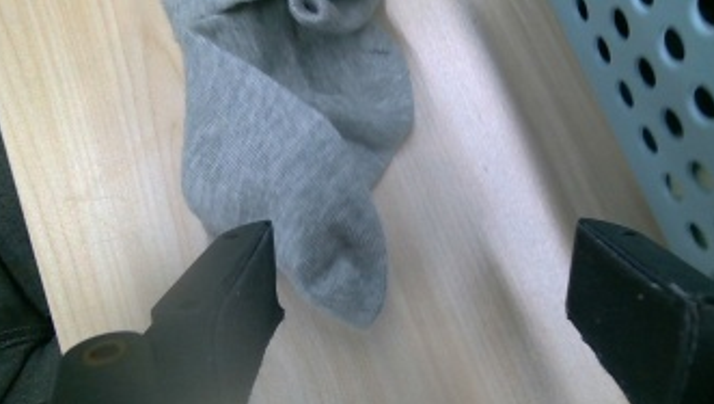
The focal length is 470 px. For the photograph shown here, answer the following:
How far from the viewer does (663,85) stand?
112 mm

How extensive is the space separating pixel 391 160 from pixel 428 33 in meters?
0.049

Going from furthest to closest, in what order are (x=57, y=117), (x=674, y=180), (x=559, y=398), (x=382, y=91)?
(x=57, y=117)
(x=382, y=91)
(x=559, y=398)
(x=674, y=180)

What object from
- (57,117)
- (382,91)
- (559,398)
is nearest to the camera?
(559,398)

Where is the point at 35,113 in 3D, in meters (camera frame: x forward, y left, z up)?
(0.194, 0.128, 0.035)

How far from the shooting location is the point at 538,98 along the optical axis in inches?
6.39

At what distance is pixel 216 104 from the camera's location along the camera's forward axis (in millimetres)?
155

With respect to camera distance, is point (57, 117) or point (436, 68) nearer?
point (436, 68)

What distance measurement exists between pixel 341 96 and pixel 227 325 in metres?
0.111

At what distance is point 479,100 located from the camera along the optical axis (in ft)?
0.544

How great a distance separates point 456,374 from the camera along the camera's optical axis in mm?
154

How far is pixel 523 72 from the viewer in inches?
6.47

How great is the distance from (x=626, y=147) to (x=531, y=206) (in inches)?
1.37

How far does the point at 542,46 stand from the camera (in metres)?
0.164

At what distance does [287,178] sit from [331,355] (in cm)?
6.5

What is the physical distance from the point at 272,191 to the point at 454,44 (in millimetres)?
86

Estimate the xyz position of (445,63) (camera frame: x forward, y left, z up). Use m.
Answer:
(0.170, -0.032, 0.050)

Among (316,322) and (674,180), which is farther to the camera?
(316,322)

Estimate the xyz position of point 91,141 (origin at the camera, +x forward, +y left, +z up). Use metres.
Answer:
(0.189, 0.103, 0.023)

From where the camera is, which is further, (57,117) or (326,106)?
(57,117)

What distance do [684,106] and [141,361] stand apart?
123 millimetres

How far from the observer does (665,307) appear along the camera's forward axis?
66 millimetres

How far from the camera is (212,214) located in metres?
0.157
